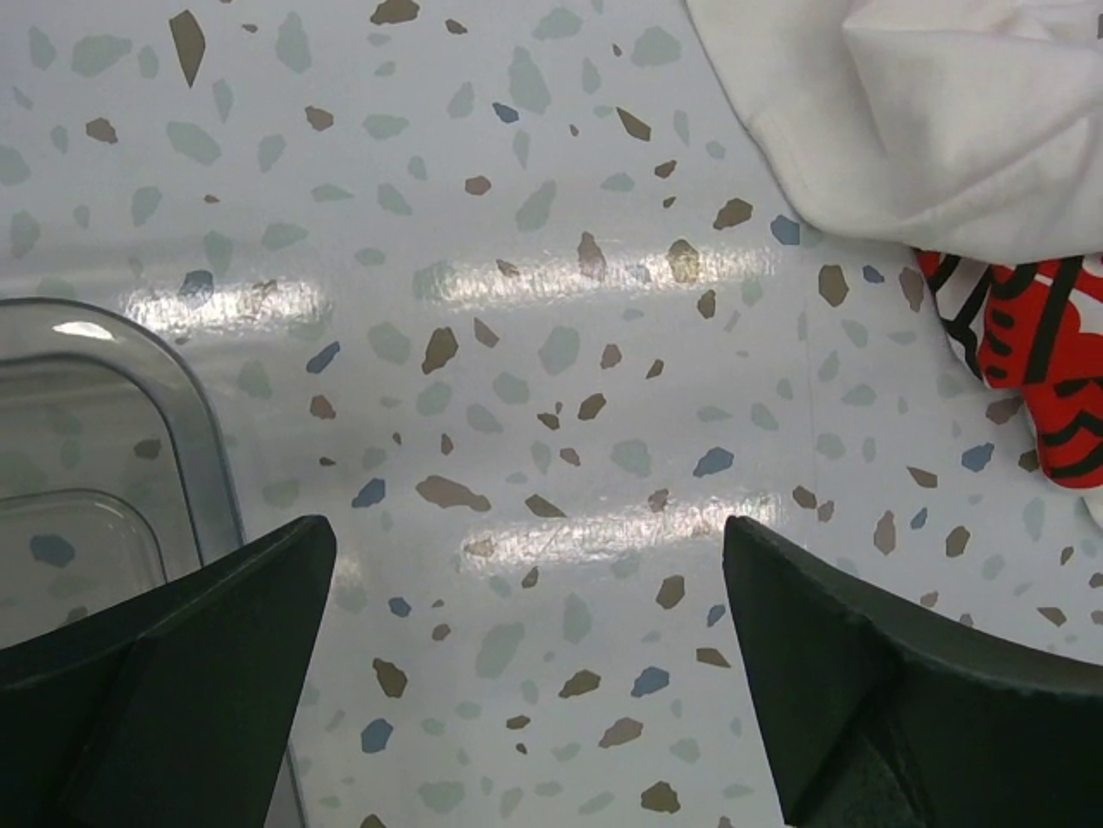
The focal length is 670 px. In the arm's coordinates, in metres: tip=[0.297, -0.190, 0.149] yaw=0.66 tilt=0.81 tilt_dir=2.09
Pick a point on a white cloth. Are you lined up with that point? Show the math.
White cloth: at (933, 125)
Spot straight below the gripper: (490, 463)
Error right in the picture ≈ 0.164 m
Error up in the picture ≈ 0.132 m
Picture right, in the arm's axes = (cos(yaw), sin(yaw)) = (cos(0.66), sin(0.66)) = (0.790, 0.613)
Picture up, in the arm's axes = (-sin(yaw), cos(yaw)) = (-0.613, 0.790)
Move = error right * picture right + error up * picture up = 0.164 * (0.790, 0.613) + 0.132 * (-0.613, 0.790) = (0.049, 0.205) m
Target = tip + move = (0.297, -0.190) + (0.049, 0.205) = (0.346, 0.015) m
Distance to move = sqrt(0.049^2 + 0.205^2) = 0.211 m
Lined up (within 0.02 m)? 0.211 >= 0.02, so no
